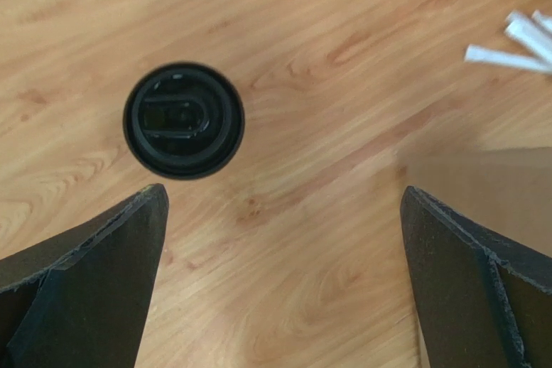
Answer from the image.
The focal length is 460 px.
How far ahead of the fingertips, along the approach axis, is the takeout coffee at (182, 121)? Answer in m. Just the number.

0.140

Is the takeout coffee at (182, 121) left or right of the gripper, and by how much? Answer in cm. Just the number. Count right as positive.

-7.5

